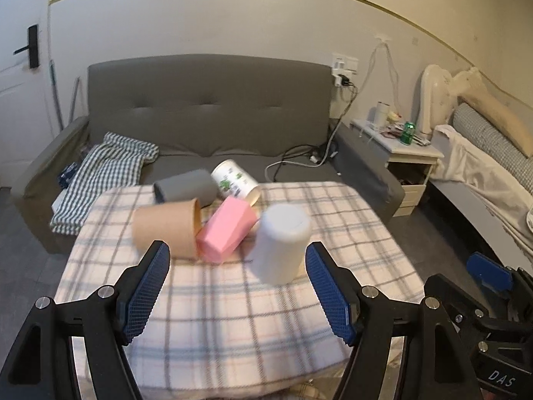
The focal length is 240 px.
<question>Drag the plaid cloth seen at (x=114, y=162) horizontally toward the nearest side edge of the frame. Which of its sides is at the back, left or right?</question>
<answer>Right.</answer>
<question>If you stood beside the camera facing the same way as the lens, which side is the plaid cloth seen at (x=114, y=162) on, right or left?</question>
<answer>Left.</answer>
